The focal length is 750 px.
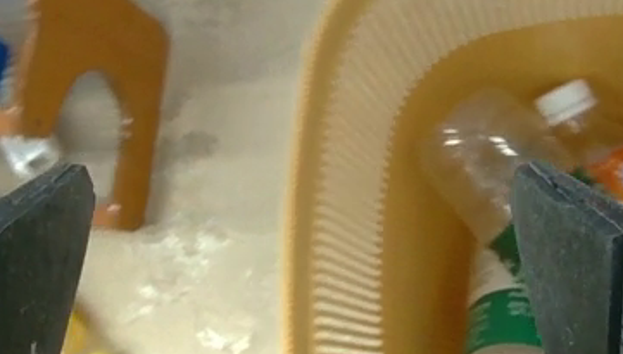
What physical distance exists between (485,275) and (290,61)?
0.325m

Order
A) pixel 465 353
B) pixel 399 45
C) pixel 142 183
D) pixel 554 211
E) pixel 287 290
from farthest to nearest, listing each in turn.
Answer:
pixel 142 183 → pixel 465 353 → pixel 399 45 → pixel 287 290 → pixel 554 211

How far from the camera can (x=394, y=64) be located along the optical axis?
0.329m

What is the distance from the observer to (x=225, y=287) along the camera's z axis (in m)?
0.613

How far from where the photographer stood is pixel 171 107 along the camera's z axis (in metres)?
0.673

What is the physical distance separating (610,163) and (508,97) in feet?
0.207

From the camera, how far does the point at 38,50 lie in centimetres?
51.8

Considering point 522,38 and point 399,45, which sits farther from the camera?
point 522,38

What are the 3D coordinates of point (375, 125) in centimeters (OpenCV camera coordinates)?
(2.8, -2.3, 32.3)

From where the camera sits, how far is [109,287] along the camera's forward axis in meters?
0.648

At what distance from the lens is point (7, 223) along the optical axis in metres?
0.109

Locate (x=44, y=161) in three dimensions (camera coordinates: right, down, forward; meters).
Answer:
(-0.238, -0.014, 0.663)

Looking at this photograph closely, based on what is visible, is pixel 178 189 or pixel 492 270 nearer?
pixel 492 270

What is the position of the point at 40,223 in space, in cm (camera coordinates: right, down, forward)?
(-4.4, 0.7, 12.1)

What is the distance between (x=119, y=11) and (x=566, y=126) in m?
0.378

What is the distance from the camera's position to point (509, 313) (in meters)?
0.360

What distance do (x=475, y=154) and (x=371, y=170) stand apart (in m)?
0.082

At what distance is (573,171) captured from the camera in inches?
14.85

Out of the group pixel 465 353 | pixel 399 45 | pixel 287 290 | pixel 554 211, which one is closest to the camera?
pixel 554 211

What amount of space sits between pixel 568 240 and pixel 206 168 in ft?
1.782

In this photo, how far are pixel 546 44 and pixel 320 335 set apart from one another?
196 mm

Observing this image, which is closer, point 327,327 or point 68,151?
point 327,327

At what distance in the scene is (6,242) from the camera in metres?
0.109
